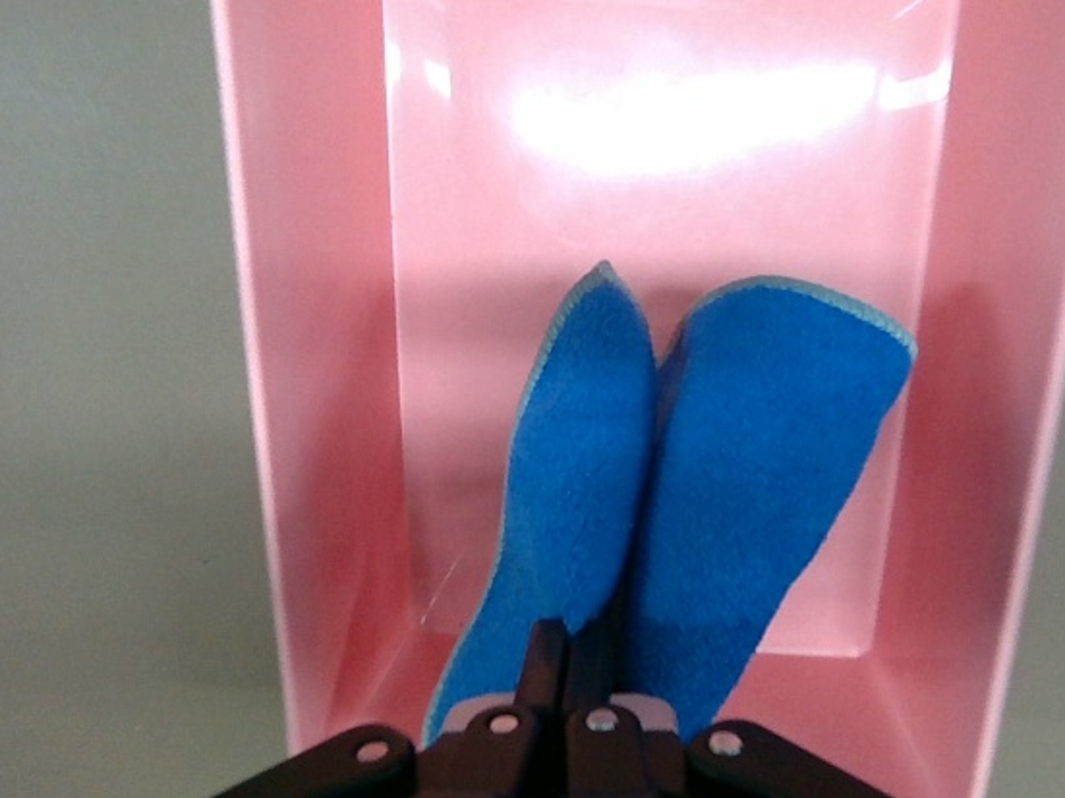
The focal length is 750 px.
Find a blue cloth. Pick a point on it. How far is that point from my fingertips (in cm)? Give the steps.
Where the fingertips would meet: at (573, 657), depth ≈ 16.4 cm
Blue cloth: at (582, 441), depth ≈ 17.1 cm
Forward = object depth − fingertip depth = 17.1 − 16.4 = 0.7 cm
Right of the fingertips ≈ 0.2 cm
Down from the fingertips ≈ -4.7 cm
Distance = √(forward² + right² + down²) = √(0.7² + 0.2² + (-4.7)²) = 4.8 cm
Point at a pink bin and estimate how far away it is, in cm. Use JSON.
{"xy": [474, 107], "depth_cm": 29.5}
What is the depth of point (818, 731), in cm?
30.5
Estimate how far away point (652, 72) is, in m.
0.29
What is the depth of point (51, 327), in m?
0.34
